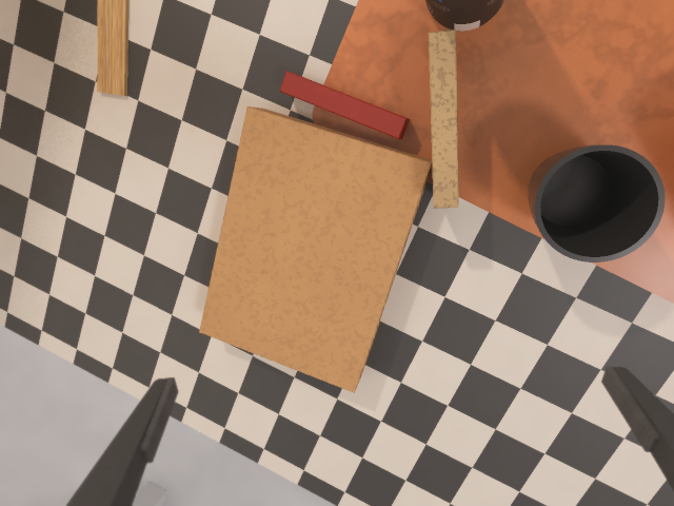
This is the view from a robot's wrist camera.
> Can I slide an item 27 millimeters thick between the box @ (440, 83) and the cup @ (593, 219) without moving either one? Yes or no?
yes
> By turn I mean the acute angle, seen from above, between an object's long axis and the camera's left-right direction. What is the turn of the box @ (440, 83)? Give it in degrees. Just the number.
86
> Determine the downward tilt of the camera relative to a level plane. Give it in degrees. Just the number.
71
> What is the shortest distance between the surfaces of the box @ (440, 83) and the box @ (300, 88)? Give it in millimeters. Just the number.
18
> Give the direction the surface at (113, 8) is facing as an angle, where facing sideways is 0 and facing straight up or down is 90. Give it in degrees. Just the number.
90
